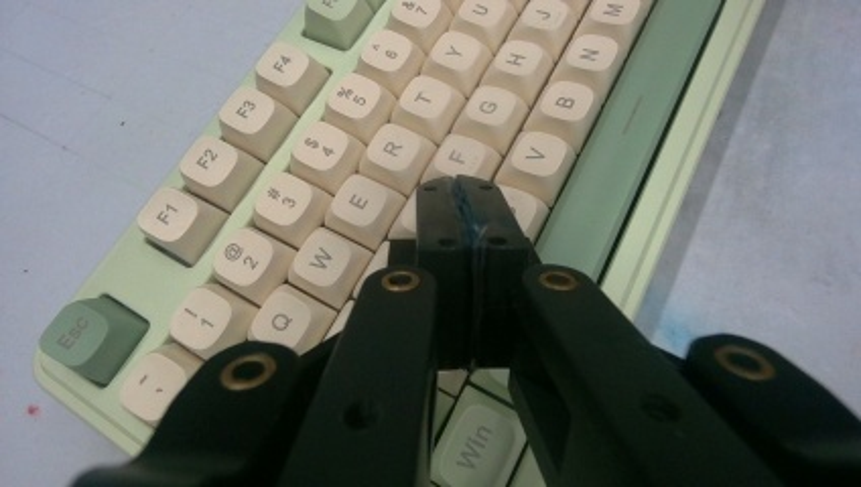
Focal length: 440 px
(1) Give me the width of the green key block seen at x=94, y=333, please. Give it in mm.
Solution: 20 mm
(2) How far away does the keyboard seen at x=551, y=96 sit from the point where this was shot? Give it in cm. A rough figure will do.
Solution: 13 cm
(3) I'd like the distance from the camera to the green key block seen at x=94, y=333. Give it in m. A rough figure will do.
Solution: 0.11 m
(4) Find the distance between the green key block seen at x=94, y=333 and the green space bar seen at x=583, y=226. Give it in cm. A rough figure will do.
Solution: 13 cm
